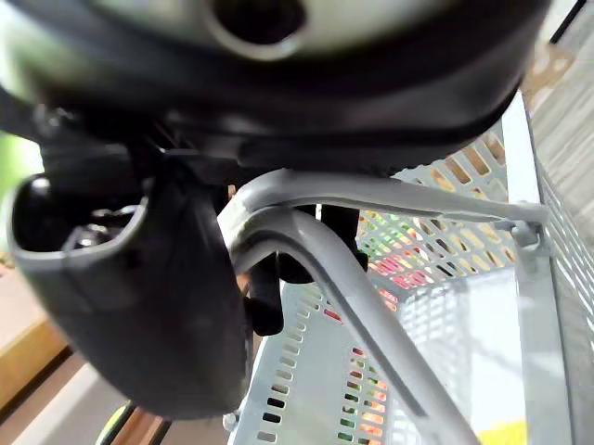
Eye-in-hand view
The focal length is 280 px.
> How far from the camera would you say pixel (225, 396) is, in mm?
70 millimeters
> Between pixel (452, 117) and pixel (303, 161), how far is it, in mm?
32 millimeters
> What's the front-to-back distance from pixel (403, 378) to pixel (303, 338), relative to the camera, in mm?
217 millimeters
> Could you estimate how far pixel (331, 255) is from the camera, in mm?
64 millimeters
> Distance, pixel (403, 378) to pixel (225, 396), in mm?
45 millimeters
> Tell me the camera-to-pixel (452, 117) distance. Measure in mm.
59 millimeters
